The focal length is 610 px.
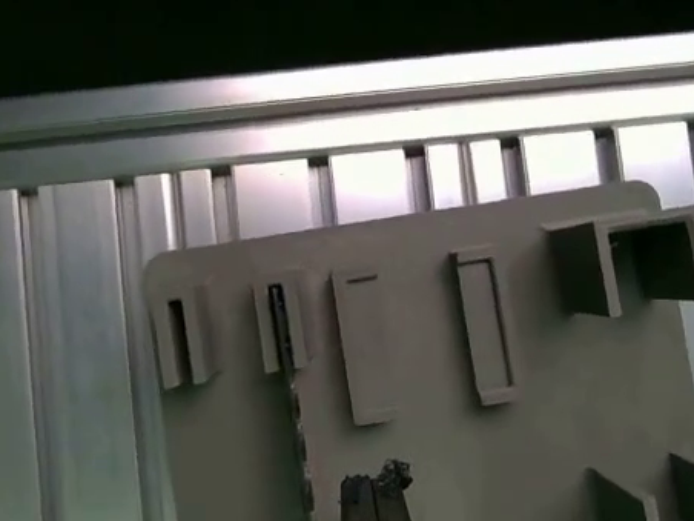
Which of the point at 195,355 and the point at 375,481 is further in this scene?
the point at 195,355

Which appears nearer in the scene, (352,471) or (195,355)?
(195,355)

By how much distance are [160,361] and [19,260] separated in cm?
7.8

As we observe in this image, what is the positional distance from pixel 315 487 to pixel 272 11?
0.872 meters

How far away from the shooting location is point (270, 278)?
21.6cm

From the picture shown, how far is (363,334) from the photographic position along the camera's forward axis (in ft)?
0.752

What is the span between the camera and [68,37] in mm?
935

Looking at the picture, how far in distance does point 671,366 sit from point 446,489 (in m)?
0.101

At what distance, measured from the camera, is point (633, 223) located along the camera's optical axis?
8.14 inches

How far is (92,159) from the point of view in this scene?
0.240 metres

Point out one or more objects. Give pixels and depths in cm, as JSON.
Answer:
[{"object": "ram", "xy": [294, 409], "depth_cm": 23.4}, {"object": "gray tray", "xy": [538, 377], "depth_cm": 24.1}]

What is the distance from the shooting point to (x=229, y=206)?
0.803 feet

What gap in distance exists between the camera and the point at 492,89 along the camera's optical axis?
0.253 meters

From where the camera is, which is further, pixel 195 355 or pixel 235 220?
pixel 235 220

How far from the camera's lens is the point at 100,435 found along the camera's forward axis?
238 millimetres

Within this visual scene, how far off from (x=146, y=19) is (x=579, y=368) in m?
0.916

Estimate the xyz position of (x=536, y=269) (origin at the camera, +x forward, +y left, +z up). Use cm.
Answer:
(24.3, -7.5, -0.3)

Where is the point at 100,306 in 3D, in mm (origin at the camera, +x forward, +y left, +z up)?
(239, 98, -18)
